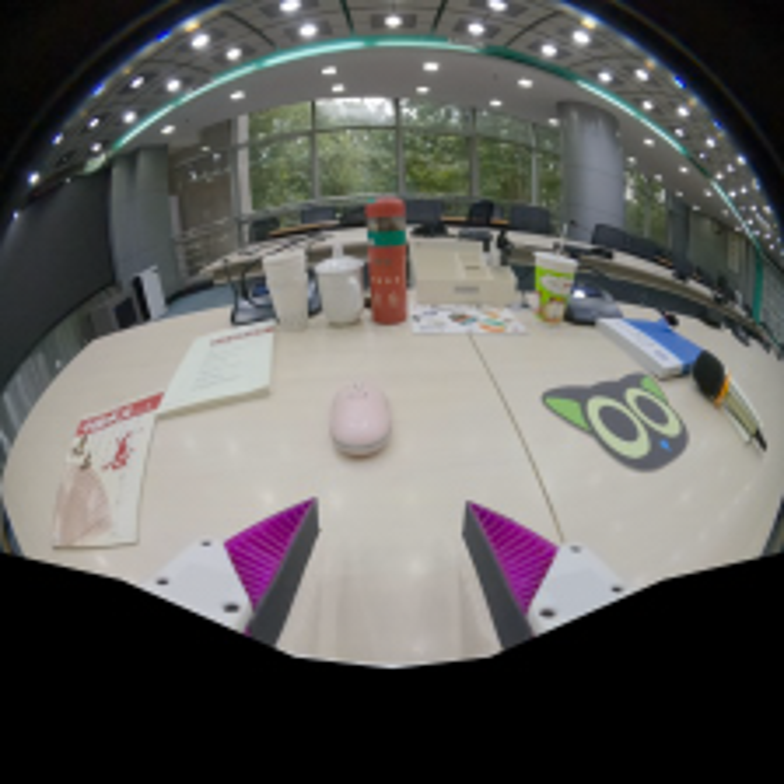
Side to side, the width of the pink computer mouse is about 58 mm.
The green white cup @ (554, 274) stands 133 mm high.
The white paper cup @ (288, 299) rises 92 mm from the tabletop.
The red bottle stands 207 mm high.
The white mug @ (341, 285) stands 116 mm high.
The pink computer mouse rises 29 mm from the tabletop.
